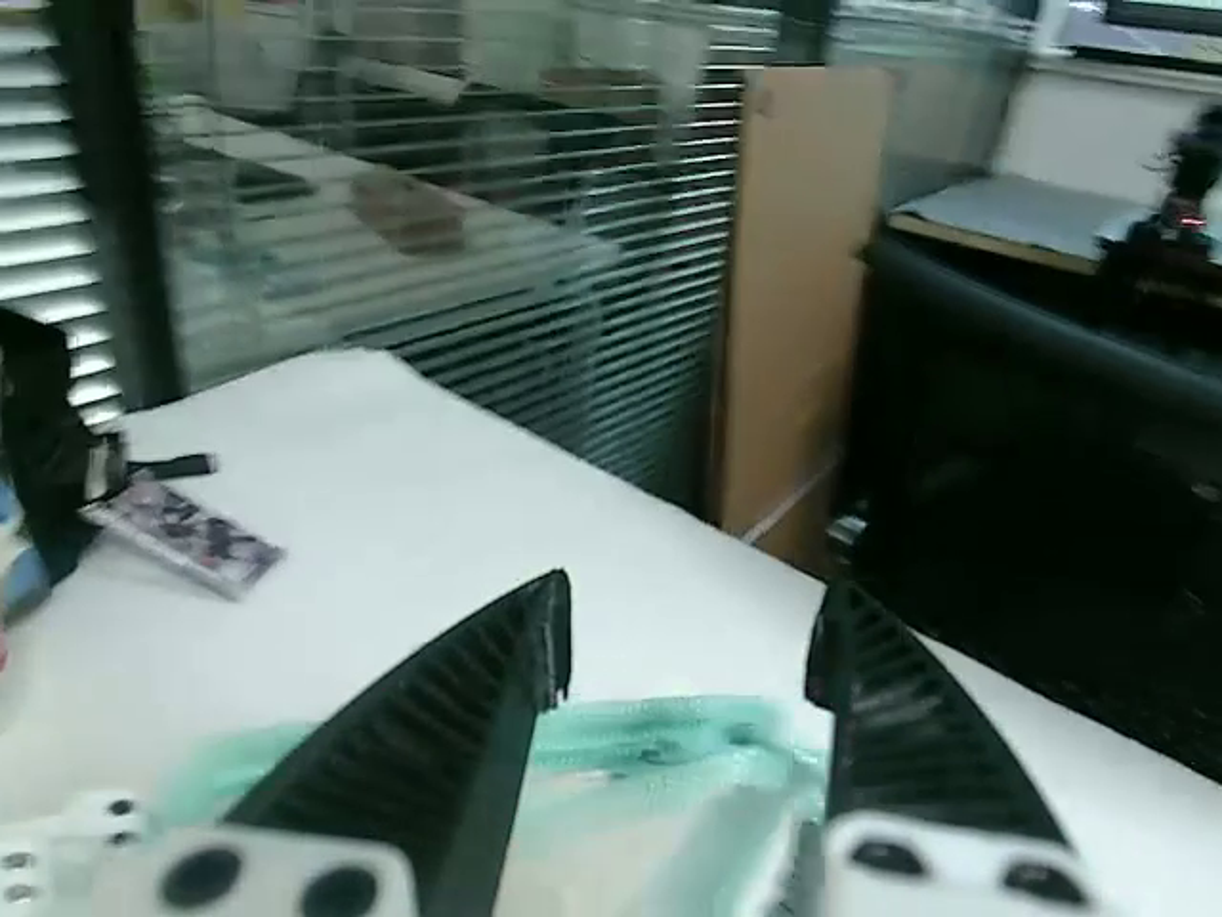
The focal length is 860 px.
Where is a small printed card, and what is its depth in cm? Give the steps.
Location: (182, 520)
Edges: (114, 496), (261, 578)
Apparent size = √((261 − 114)² + (578 − 496)²) = 168 px
Physical size ≈ 9.4 cm
Depth = focal length × physical size / apparent size = 860 × 9.4 / 168 = 48.1 cm
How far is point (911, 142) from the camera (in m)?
1.368
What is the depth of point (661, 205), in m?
1.028
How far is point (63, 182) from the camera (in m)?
0.578
